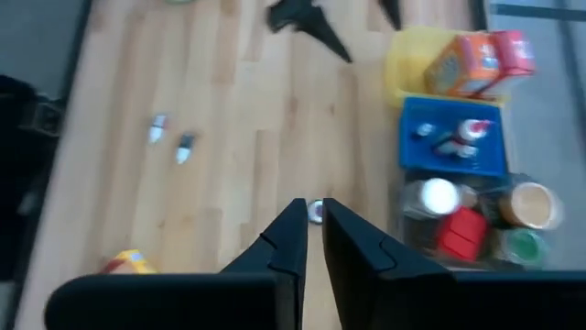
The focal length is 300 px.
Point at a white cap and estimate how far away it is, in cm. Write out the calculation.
Location: (438, 195)
Opposite edges: (420, 191), (460, 201)
Apparent size = sqrt((460 - 420)^2 + (201 - 191)^2) = 41 px
Physical size ≈ 5.2 cm
Distance from the camera = focal length * physical size / apparent size = 300 * 5.2 / 41 = 38.0 cm
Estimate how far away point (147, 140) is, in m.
0.491
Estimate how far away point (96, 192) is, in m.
0.466
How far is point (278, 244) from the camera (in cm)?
7.1
